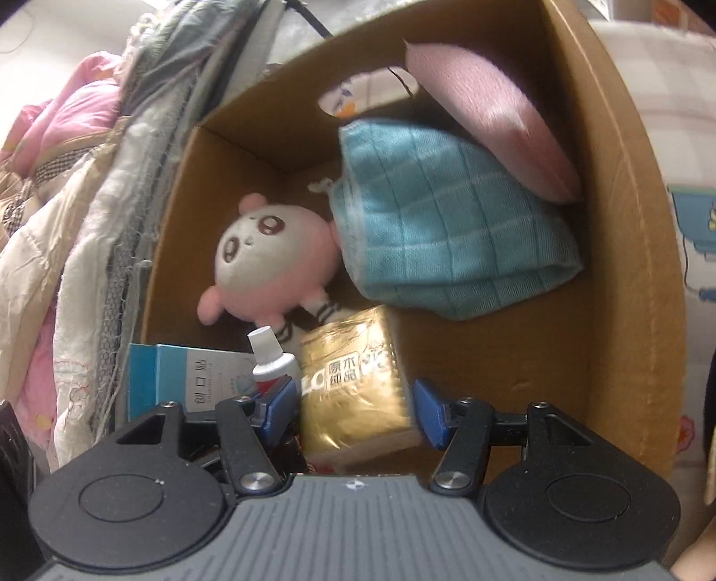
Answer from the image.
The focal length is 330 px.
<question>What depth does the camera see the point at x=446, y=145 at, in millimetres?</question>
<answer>The point at x=446, y=145 sits about 179 millimetres away.</answer>
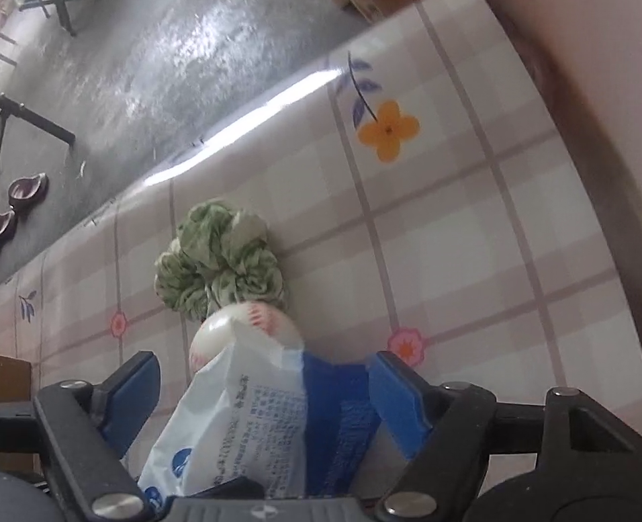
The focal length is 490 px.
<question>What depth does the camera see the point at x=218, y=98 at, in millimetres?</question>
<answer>The point at x=218, y=98 sits about 1050 millimetres away.</answer>
